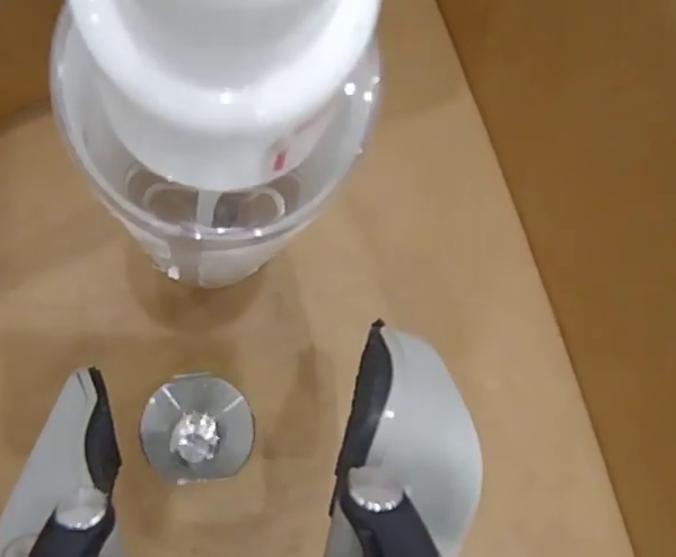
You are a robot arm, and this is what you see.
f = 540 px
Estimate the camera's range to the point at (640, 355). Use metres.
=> 0.155m or so.
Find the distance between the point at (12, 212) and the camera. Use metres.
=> The camera is 0.146m from the point at (12, 212).
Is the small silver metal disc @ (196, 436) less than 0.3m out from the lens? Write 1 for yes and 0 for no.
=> 1
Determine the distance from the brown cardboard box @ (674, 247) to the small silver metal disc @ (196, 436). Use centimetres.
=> Around 12.9cm, point to point.
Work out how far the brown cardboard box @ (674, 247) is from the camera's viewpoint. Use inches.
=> Looks like 5.4in.
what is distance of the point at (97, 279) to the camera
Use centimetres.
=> 15.0cm, roughly.
